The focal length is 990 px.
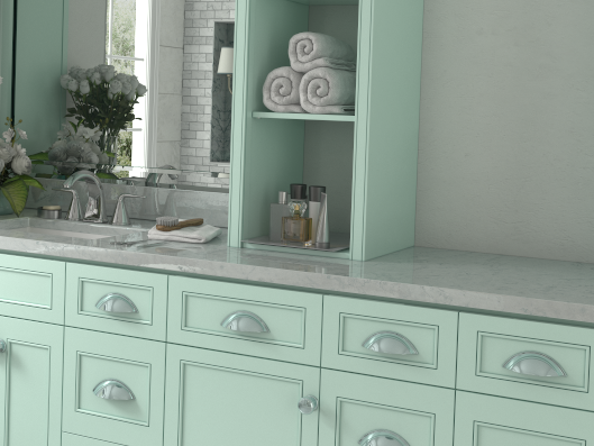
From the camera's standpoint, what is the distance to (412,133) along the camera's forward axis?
134 inches

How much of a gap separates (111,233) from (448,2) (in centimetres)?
153

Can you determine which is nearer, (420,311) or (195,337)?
(420,311)

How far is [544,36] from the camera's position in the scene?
3231 millimetres

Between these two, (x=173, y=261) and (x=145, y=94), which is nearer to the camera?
(x=173, y=261)

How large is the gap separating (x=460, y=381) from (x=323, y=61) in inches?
44.0

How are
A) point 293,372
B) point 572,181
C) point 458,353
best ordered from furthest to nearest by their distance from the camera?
point 572,181 > point 293,372 > point 458,353

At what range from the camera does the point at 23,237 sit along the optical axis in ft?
11.2

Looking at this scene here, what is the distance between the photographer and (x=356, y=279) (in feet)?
9.25

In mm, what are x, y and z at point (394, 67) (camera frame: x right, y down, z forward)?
(320, -507, 3220)

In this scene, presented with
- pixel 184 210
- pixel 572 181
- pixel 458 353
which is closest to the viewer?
pixel 458 353

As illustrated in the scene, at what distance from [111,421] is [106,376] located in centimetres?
14

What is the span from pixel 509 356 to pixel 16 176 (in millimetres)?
2252

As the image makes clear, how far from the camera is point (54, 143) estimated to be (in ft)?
13.8

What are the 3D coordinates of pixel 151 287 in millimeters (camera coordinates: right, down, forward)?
(-458, 199, 3164)

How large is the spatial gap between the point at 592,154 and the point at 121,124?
74.0 inches

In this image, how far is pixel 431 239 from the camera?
3.48m

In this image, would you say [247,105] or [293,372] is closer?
[293,372]

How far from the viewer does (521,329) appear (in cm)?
262

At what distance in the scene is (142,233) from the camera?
11.9 ft

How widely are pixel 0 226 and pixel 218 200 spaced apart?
2.76ft

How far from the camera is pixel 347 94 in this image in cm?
323

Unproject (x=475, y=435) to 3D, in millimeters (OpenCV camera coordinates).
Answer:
(479, 566, 2705)
